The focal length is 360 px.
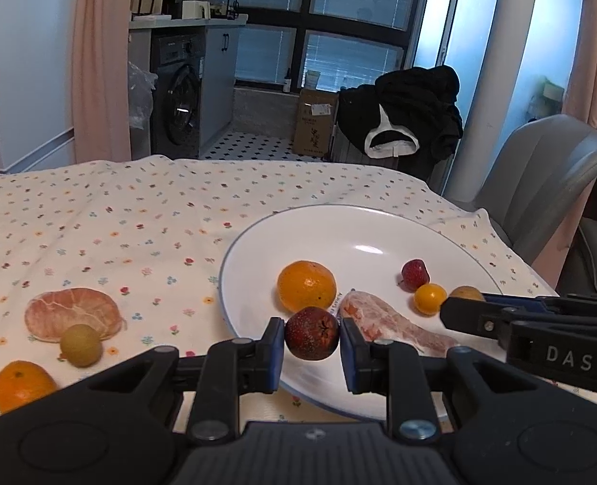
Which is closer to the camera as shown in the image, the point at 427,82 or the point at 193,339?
the point at 193,339

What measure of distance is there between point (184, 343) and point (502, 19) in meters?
1.283

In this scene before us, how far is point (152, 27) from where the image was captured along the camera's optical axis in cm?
119.2

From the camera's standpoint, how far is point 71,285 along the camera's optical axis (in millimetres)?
233

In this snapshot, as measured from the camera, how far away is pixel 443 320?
183mm

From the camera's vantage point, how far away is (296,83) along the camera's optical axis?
253.3 cm

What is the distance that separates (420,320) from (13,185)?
48.7cm

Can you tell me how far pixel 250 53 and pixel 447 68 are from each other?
184.5cm

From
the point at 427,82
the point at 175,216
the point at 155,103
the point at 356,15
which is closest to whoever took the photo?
the point at 175,216

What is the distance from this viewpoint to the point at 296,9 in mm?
2240

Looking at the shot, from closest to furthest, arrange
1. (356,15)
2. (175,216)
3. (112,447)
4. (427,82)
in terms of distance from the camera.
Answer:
1. (112,447)
2. (175,216)
3. (427,82)
4. (356,15)

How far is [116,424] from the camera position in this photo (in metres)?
0.056

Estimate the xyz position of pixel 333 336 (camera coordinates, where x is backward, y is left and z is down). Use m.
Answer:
(-0.140, -0.014, 0.038)

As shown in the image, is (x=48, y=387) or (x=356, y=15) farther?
(x=356, y=15)

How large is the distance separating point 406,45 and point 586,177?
2035mm

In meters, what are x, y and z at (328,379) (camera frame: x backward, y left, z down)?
(-0.200, -0.017, 0.082)

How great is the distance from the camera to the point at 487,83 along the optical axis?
3.283 feet

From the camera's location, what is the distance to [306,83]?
2.493 metres

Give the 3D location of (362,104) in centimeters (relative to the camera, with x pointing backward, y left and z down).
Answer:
(-108.7, -20.6, -45.1)

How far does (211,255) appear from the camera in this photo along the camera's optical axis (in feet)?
0.944

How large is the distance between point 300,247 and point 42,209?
0.285 m

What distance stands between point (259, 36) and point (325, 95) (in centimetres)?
73.2

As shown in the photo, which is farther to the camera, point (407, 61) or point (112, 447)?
point (407, 61)
